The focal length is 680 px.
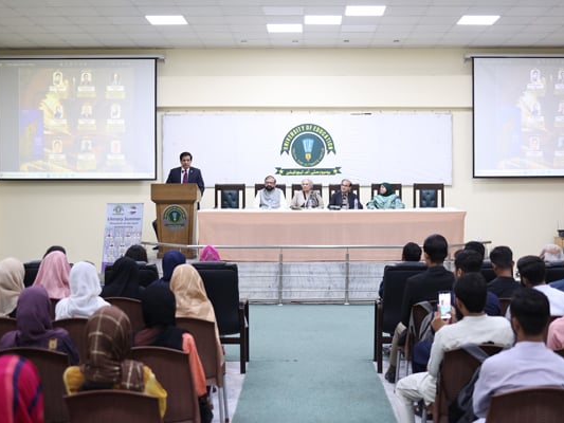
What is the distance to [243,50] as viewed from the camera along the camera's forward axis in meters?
12.8

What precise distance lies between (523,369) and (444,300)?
90cm

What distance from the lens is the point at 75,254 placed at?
13.1 m

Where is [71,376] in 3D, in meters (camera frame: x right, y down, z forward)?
(-0.78, 0.61, 2.55)

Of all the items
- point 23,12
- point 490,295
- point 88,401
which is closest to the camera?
point 88,401

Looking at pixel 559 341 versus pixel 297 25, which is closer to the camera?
pixel 559 341

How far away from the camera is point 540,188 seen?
1271 centimetres

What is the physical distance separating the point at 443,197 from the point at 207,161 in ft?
14.4

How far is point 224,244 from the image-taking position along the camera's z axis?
30.7 feet

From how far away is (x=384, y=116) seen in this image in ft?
41.5

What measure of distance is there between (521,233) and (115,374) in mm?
11473

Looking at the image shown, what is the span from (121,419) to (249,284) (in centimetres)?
611

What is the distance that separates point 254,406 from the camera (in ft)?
14.8

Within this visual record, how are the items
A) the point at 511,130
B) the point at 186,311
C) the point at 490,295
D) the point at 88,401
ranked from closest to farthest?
the point at 88,401
the point at 490,295
the point at 186,311
the point at 511,130

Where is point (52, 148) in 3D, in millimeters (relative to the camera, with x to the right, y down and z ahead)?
(-4243, -1166, 12749)

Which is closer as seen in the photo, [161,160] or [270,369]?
[270,369]

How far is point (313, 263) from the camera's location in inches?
338

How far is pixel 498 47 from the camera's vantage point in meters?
12.6

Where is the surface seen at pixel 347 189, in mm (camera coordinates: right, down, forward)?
(1049, -347, 10782)

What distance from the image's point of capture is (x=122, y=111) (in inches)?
499

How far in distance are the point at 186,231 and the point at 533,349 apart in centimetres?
741

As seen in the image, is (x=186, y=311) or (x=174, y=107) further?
(x=174, y=107)

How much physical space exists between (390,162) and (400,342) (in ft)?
26.6
